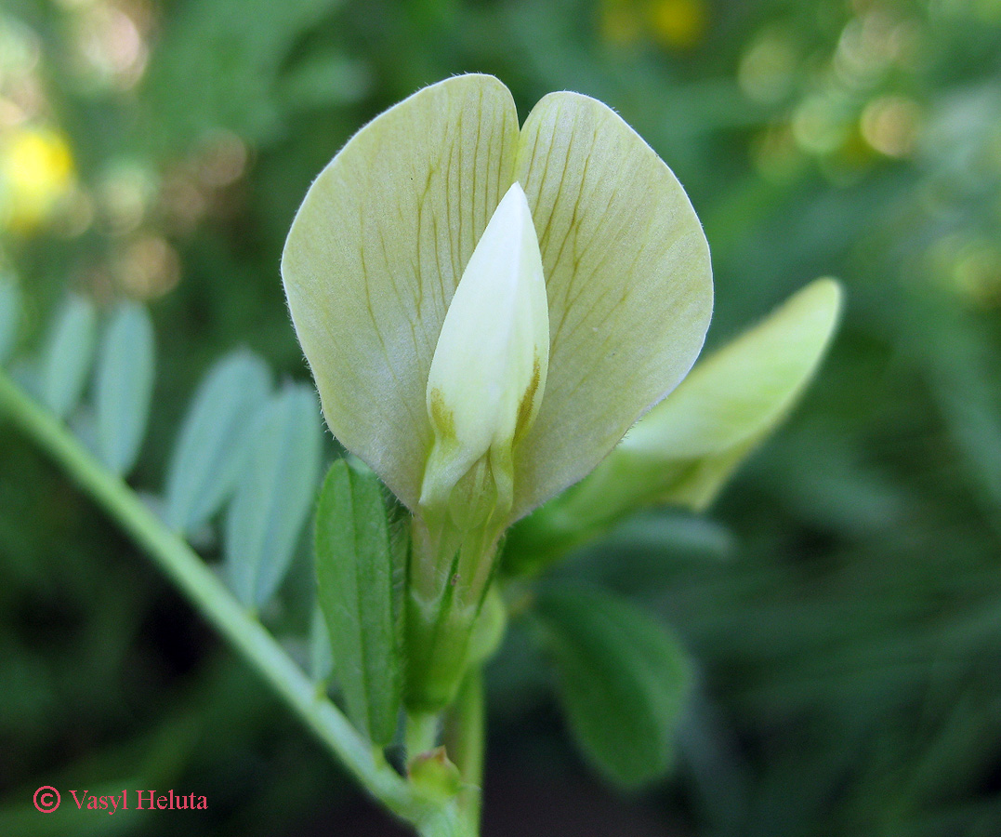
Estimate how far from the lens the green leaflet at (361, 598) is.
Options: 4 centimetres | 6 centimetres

6 centimetres

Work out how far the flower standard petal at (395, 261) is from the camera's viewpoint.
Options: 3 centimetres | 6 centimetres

6 centimetres

